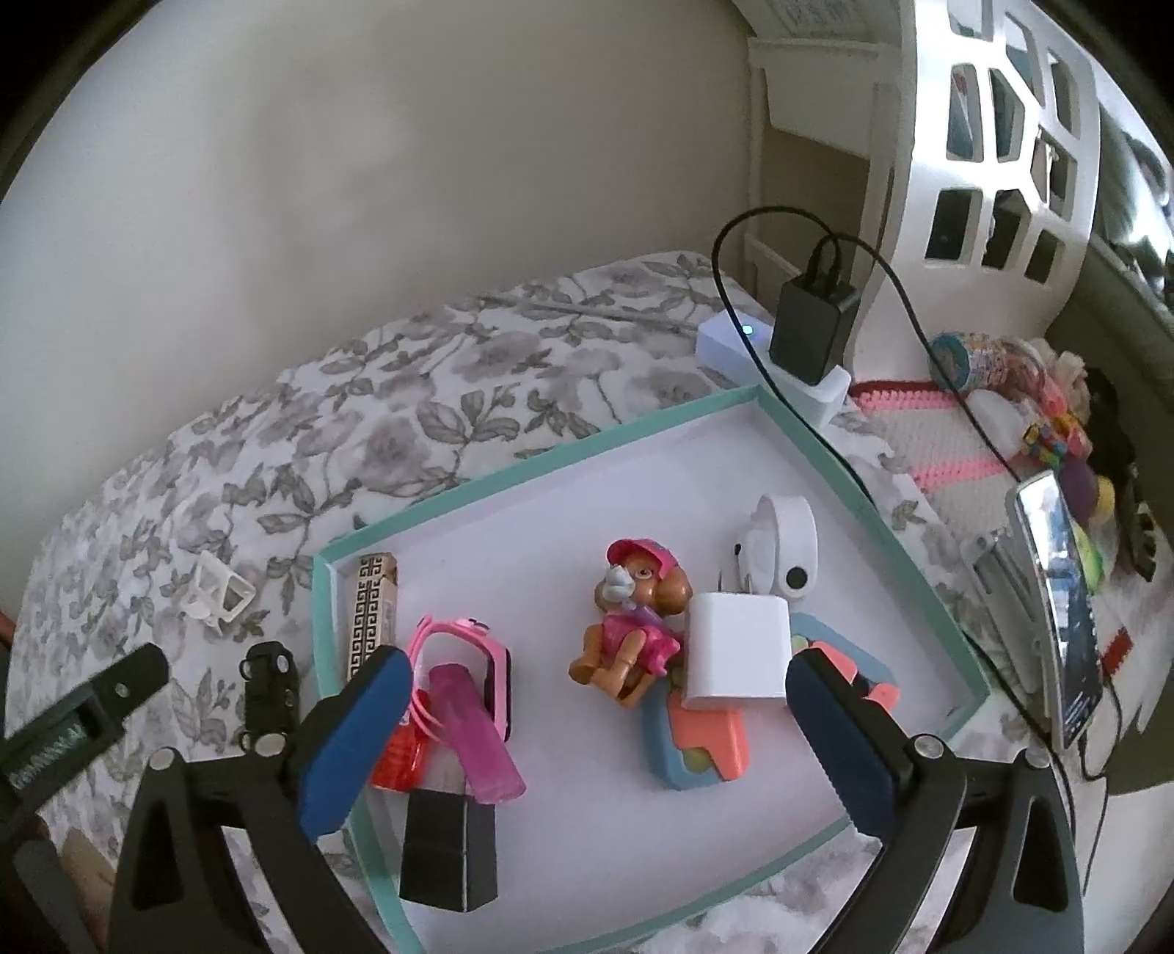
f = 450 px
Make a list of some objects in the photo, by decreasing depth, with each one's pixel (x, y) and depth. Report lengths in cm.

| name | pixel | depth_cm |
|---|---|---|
| black power adapter | [814, 323] | 22.9 |
| black toy car | [268, 670] | 18.8 |
| pink smartwatch | [497, 686] | 18.5 |
| blue and orange toy | [686, 749] | 16.1 |
| toy dog figurine | [632, 646] | 16.0 |
| white box | [739, 644] | 15.5 |
| teal-rimmed white tray | [595, 856] | 15.4 |
| pink plastic tube | [492, 777] | 14.0 |
| black box | [448, 859] | 12.5 |

